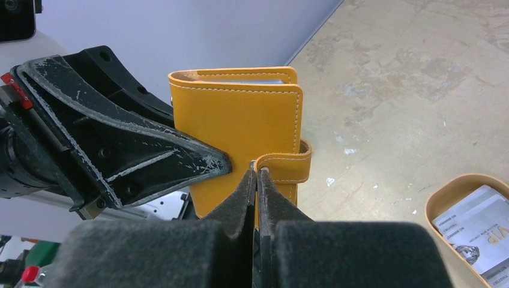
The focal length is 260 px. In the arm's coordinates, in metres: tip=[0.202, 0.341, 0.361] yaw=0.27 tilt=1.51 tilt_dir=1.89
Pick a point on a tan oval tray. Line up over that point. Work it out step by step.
Tan oval tray: pixel (465, 183)
Going straight down, the gripper lands at: (394, 265)
Error right in the image ≈ 0.123 m
Error up in the image ≈ 0.087 m
Image right, in the arm's axes = (cos(yaw), sin(yaw)) = (cos(0.27), sin(0.27)) = (0.964, 0.267)
Image up, in the arm's axes = (-sin(yaw), cos(yaw)) = (-0.267, 0.964)
Move = error right × image right + error up × image up = 0.123 × (0.964, 0.267) + 0.087 × (-0.267, 0.964) = (0.095, 0.117) m
Target = tip + move = (0.202, 0.341) + (0.095, 0.117) = (0.297, 0.458) m
Distance to move = √(0.095² + 0.117²) = 0.151 m
Lined up already (within 0.02 m)? 0.151 ≥ 0.02, so no
